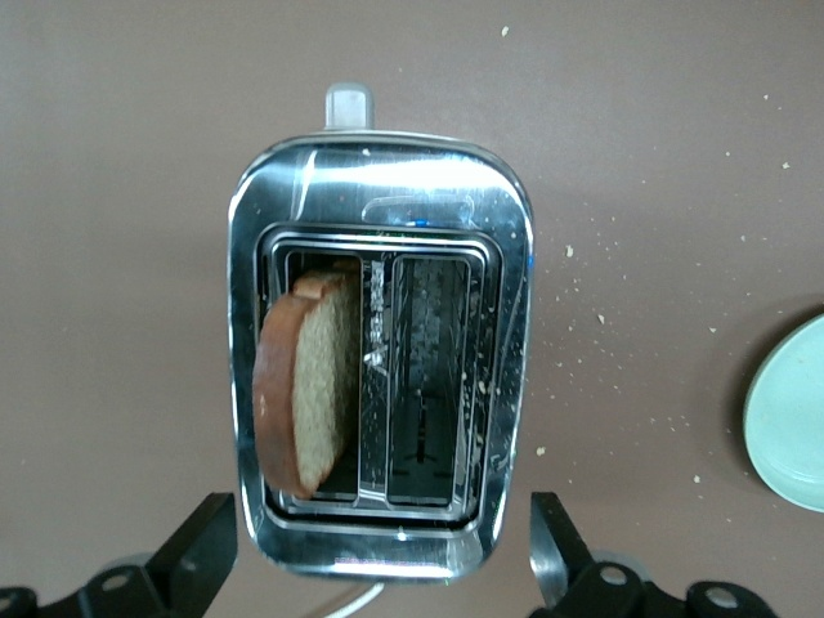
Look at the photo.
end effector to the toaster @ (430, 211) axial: 7 cm
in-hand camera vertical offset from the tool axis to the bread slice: up 4 cm
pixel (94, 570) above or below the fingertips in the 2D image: below
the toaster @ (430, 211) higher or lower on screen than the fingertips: higher
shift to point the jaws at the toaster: right 2 cm, up 10 cm
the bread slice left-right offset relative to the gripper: left 4 cm
